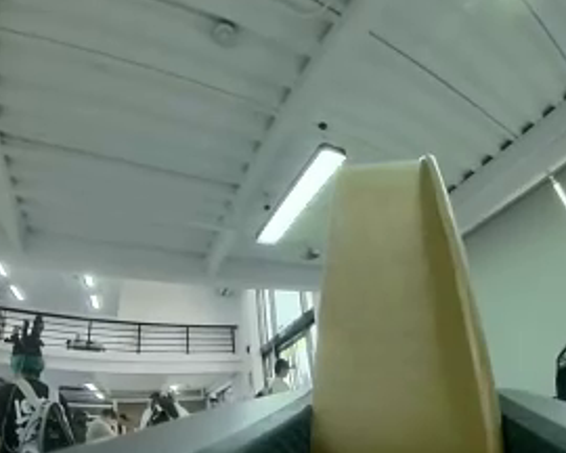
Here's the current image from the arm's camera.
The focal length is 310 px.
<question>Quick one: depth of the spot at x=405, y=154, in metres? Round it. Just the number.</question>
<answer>2.37</answer>
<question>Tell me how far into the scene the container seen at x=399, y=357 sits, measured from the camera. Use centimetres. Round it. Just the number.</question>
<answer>10</answer>
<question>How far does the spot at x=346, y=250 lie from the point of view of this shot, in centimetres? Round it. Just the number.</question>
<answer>12</answer>
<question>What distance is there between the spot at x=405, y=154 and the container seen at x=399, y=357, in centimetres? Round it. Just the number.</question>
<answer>253</answer>
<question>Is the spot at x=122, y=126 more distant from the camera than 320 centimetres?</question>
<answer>No.</answer>
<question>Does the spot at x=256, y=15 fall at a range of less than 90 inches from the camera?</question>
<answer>Yes.</answer>
